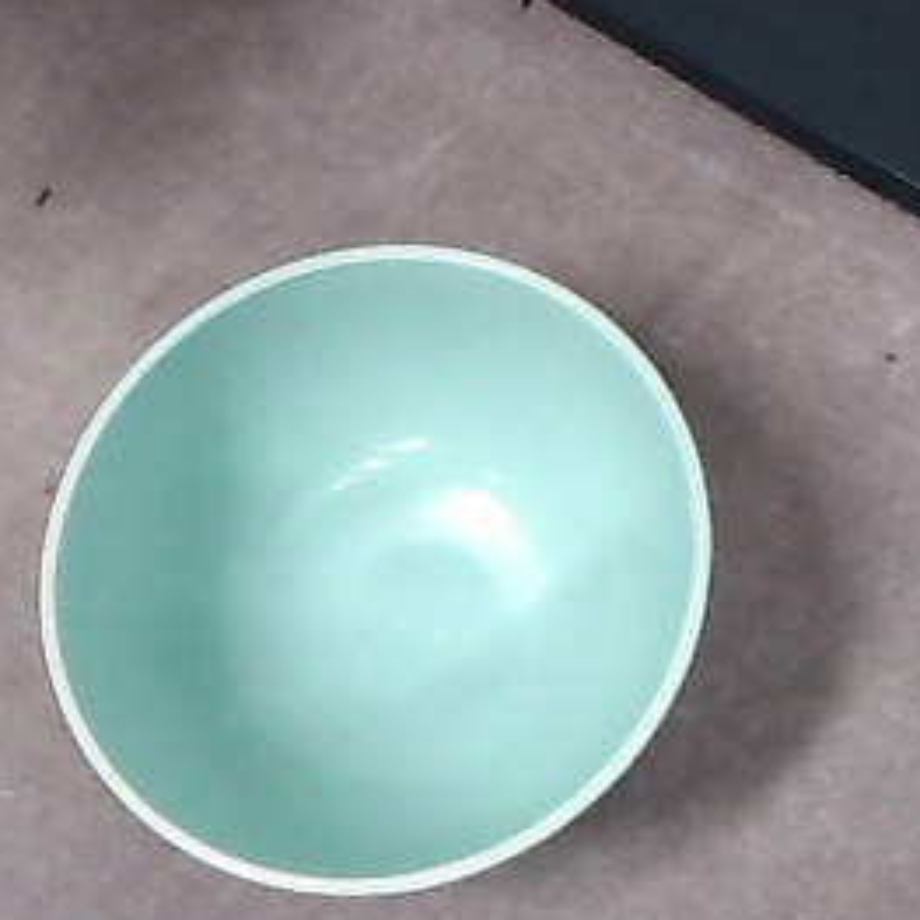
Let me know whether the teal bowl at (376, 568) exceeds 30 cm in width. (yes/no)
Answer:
no
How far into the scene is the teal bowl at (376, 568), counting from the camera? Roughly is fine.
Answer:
33 cm
